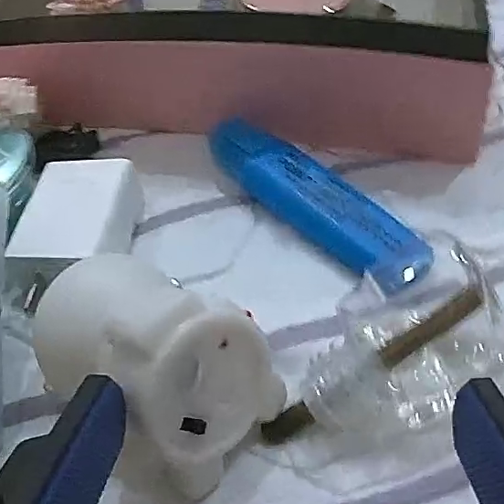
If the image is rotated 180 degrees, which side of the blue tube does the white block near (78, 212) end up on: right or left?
right
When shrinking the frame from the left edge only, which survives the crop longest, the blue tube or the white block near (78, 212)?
the blue tube
